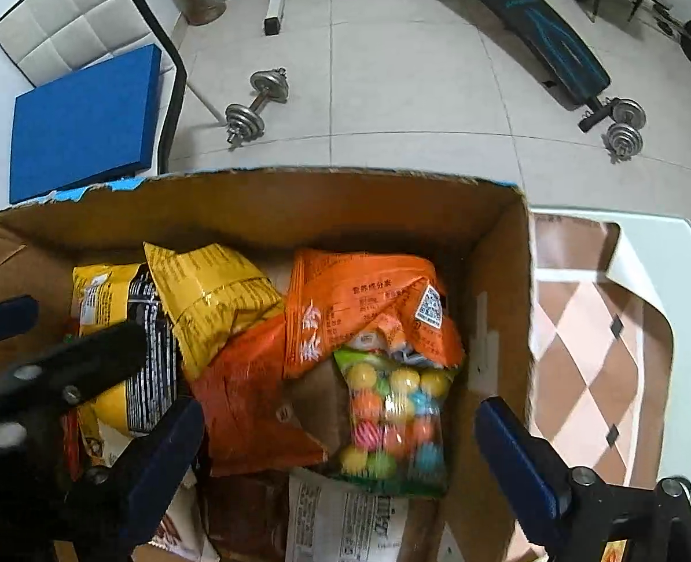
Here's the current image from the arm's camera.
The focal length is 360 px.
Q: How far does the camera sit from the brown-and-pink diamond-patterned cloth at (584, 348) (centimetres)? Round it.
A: ~21cm
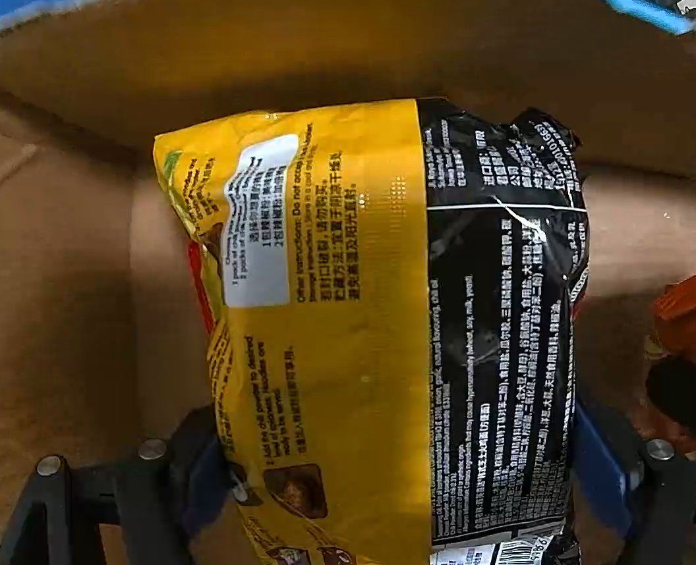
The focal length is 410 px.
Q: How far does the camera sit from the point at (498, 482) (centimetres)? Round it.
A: ~8cm
